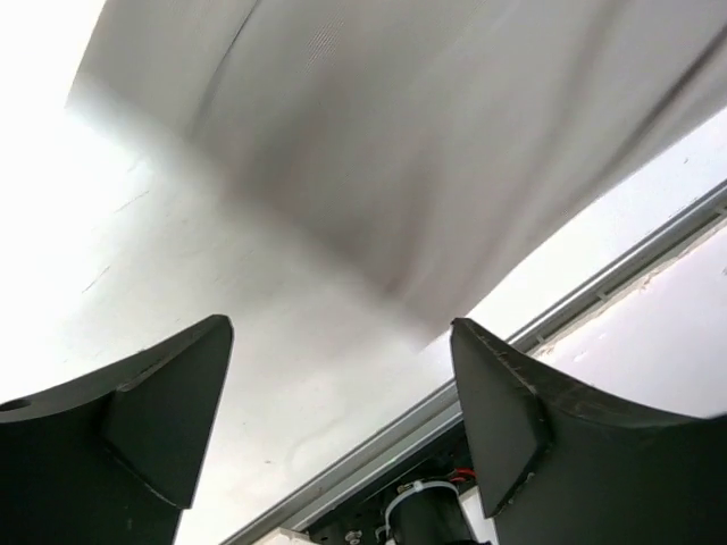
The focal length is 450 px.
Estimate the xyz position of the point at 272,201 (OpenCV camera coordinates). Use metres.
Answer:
(-0.040, -0.036, 0.209)

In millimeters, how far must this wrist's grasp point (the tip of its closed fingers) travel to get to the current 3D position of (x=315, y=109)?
99

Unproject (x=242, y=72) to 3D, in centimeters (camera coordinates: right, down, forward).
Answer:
(-4.6, -8.1, 17.5)

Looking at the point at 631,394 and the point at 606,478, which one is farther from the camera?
the point at 631,394

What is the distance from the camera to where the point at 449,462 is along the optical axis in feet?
1.222

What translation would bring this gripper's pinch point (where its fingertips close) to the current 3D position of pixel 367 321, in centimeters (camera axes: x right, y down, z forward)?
(1.1, 1.0, 12.0)

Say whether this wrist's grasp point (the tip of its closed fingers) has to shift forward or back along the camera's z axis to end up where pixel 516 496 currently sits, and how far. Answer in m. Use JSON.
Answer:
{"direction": "back", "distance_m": 0.062}

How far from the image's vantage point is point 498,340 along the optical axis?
0.120m

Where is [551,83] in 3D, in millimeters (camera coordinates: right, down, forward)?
(93, -93, 212)

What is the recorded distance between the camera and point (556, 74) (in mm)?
210

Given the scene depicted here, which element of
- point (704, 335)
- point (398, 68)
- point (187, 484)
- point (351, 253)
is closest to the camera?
point (187, 484)

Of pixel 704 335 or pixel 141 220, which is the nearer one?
pixel 141 220

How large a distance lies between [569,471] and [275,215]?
0.572 feet

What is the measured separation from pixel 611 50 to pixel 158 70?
8.00 inches

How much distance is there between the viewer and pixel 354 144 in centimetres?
20.4

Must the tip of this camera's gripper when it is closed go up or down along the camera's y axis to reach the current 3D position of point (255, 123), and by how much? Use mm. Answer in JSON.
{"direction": "up", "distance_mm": 82}

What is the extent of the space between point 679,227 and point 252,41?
289 millimetres

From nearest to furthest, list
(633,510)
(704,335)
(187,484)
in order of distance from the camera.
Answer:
1. (633,510)
2. (187,484)
3. (704,335)

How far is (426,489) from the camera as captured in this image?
355 millimetres

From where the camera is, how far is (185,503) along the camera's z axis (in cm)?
11.3

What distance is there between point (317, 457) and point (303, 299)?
0.495 feet

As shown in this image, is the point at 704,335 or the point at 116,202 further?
the point at 704,335

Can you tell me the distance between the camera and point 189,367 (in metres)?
0.114

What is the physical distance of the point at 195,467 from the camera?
0.119 m

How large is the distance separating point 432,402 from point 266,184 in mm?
211

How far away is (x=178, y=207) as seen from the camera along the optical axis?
199 millimetres

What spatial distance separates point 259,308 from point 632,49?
0.742 feet
